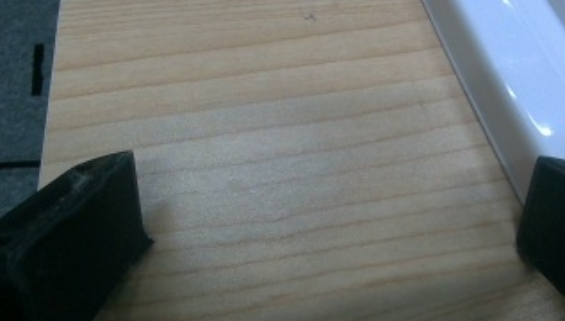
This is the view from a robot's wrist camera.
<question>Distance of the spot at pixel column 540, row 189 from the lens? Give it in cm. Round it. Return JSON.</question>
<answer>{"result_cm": 8}</answer>
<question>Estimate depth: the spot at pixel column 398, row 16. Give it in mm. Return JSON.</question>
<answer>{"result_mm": 129}</answer>
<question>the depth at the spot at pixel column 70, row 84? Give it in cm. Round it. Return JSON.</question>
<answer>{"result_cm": 12}</answer>
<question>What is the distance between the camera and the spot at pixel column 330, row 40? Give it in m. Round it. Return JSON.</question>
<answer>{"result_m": 0.13}</answer>
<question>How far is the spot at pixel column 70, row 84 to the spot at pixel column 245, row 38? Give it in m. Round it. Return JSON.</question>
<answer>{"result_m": 0.06}</answer>
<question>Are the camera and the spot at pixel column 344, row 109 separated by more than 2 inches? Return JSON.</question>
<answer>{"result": true}</answer>
